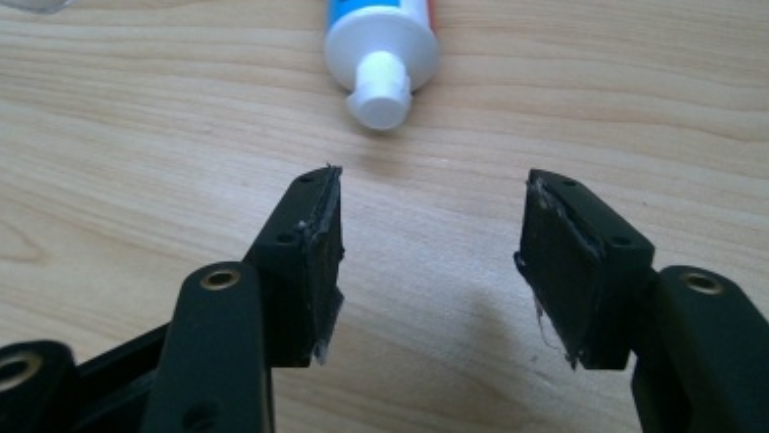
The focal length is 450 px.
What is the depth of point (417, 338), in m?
0.121
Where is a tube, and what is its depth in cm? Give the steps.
Position in the image: (380, 13)
Opposite edges: (325, 36), (435, 36)
Size in pixels = 435 - 325 = 110 px
Real size ≈ 3.5 cm
Depth = focal length · real size / size in pixels = 450 · 3.5 / 110 = 14.3 cm
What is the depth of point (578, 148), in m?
0.154
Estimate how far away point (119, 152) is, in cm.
15.2
